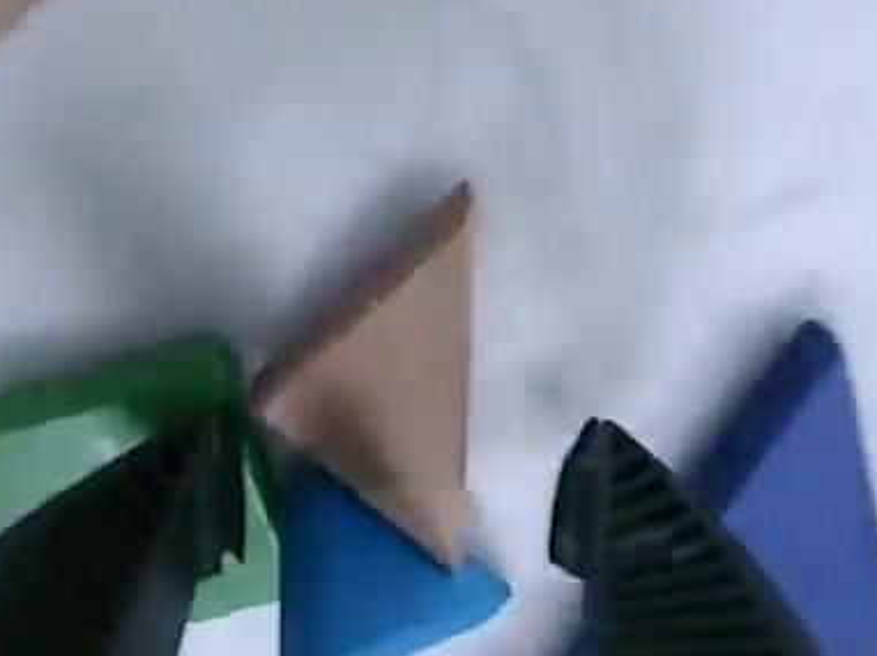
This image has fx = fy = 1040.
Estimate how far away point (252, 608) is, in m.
0.140
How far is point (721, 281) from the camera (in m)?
0.117
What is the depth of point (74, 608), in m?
0.090
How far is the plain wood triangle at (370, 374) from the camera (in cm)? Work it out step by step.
True span ≈ 2.4 cm
Edge pixels: (259, 373), (468, 375)
Span in pixels = √((468 - 259)² + (375 - 373)²) = 209 px
Depth = focal length · true span / span in pixels = 1040 · 2.4 / 209 = 11.9 cm
